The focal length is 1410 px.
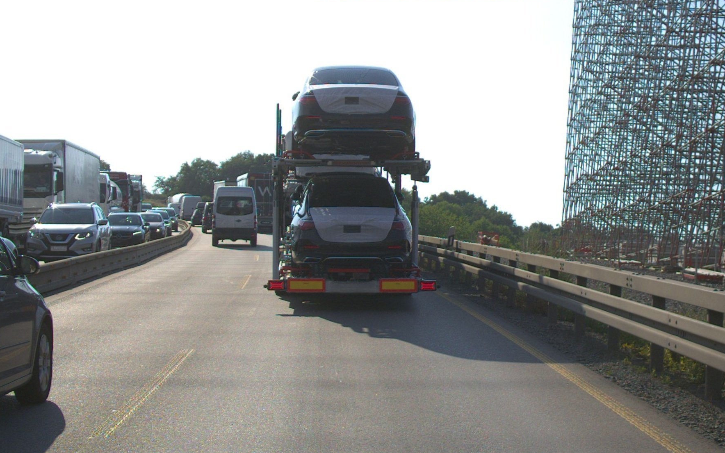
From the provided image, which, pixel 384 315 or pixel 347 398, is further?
pixel 384 315

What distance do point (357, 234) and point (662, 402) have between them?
31.0ft

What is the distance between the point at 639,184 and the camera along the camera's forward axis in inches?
2326

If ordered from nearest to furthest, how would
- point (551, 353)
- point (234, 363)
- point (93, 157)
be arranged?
point (234, 363) < point (551, 353) < point (93, 157)

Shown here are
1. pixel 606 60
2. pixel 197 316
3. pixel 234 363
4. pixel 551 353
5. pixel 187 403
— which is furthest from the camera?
pixel 606 60

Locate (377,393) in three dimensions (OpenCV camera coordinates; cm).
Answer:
(12, 138, 1171)

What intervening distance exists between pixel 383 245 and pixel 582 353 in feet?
18.9

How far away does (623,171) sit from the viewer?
63966 mm

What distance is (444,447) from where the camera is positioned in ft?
29.7

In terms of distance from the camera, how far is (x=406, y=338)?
55.0 feet

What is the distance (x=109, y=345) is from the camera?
15.4 metres

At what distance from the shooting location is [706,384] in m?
12.5

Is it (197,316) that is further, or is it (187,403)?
(197,316)

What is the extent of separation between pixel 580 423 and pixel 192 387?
3.60 metres

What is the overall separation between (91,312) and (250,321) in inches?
101

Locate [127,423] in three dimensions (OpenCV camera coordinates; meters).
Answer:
(-1.65, 1.38, 9.92)

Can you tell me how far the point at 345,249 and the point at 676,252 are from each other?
35237mm

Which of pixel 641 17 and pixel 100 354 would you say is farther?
pixel 641 17

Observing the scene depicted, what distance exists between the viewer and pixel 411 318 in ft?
66.9

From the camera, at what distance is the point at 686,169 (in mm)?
46419

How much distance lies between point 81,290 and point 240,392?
46.5 feet

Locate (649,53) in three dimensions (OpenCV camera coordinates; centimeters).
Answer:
(1153, -692, 5631)

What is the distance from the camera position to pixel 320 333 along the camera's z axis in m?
17.3
